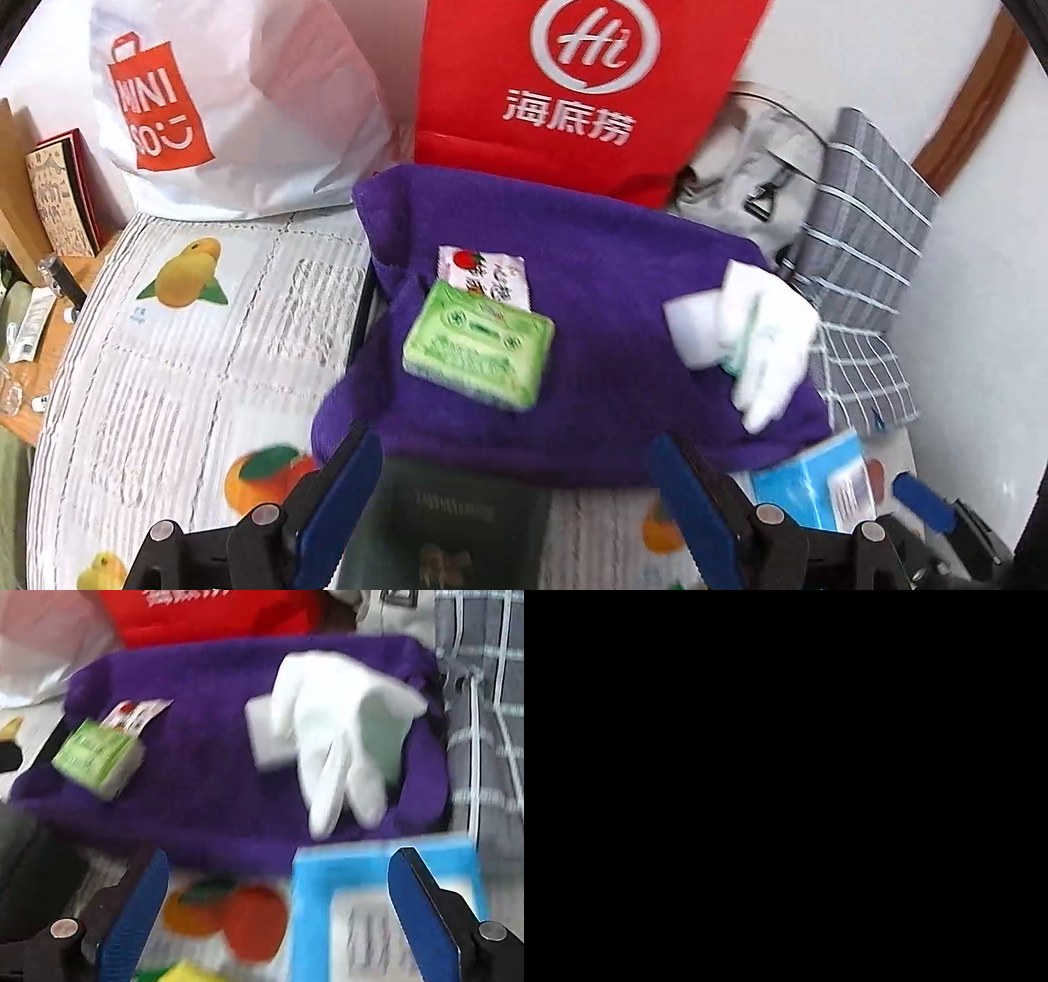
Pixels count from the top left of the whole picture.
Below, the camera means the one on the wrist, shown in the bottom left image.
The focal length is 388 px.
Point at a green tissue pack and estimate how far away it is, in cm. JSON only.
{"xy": [97, 758], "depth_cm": 29.1}
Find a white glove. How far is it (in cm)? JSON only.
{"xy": [333, 727], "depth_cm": 22.3}
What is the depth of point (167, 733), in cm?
34.0
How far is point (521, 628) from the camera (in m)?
0.224
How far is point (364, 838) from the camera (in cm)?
22.6
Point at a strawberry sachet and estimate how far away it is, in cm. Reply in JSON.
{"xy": [138, 715], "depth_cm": 35.2}
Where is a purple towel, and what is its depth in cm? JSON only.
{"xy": [208, 802], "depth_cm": 27.6}
